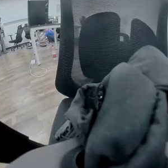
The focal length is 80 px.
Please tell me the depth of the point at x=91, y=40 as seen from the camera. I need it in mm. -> 257mm
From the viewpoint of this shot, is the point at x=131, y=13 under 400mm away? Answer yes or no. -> Yes
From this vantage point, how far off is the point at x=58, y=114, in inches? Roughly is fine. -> 10in
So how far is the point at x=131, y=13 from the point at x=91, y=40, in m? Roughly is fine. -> 0.19m
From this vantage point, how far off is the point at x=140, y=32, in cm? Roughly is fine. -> 24cm
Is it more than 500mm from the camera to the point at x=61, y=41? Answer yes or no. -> No
